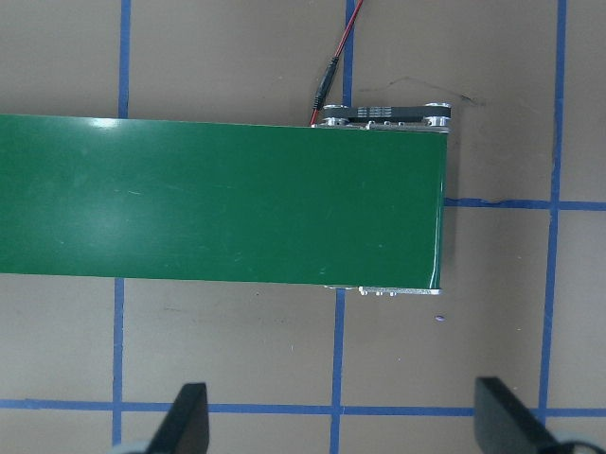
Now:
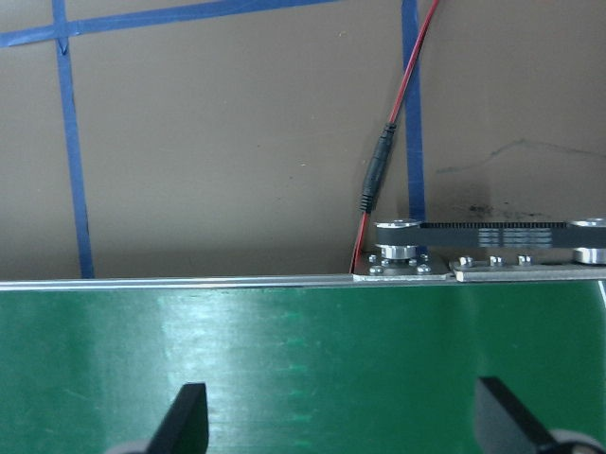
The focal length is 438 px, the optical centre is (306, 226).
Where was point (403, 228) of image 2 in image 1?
[340, 108]
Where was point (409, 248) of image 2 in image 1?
[342, 119]
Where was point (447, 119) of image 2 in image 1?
[367, 60]
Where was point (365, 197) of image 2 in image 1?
[317, 99]
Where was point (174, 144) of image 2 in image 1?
[197, 54]
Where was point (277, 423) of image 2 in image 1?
[259, 211]
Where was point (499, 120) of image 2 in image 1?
[395, 64]
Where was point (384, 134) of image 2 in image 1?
[331, 63]
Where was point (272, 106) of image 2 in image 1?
[264, 39]
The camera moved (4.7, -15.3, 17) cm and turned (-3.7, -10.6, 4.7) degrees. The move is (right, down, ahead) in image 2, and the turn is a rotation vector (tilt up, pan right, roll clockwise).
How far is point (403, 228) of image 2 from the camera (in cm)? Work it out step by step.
Same point in image 1: (340, 108)
Lens distortion: small
Corrected for the turn = (340, 108) rotated by (3.7, 10.6, -4.7) degrees = (414, 67)
Disparity in y = 67 − 228 = -161 px
Pixels from centre = 67 − 226 = -159 px
Depth = (focal length × move down − pixels from centre × move ahead) ÷ disparity = (438 × (-15.3) − (-159) × 17) ÷ (-161) = (-6701.4 − (-2703)) ÷ (-161) = -3998.4 ÷ (-161) = 24.8 cm
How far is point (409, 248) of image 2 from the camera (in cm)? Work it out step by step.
Same point in image 1: (342, 119)
Lens distortion: small
Corrected for the turn = (342, 119) rotated by (3.7, 10.6, -4.7) degrees = (417, 78)
Disparity in y = 78 − 248 = -170 px
Pixels from centre = 78 − 226 = -148 px
Depth = (focal length × move down − pixels from centre × move ahead) ÷ disparity = (438 × (-15.3) − (-148) × 17) ÷ (-170) = (-6701.4 − (-2516)) ÷ (-170) = -4185.4 ÷ (-170) = 24.6 cm
